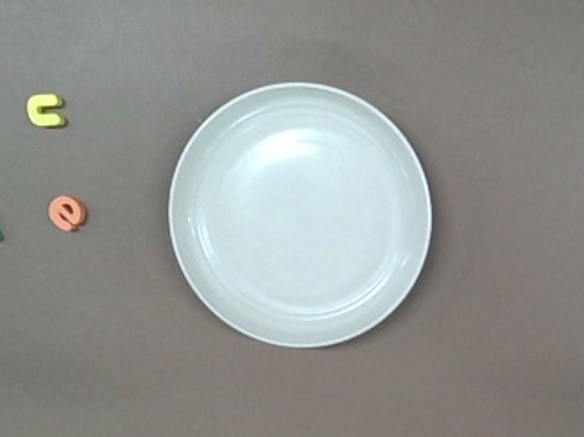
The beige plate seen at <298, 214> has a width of 20 centimeters.
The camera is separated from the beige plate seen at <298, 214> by 54 centimeters.
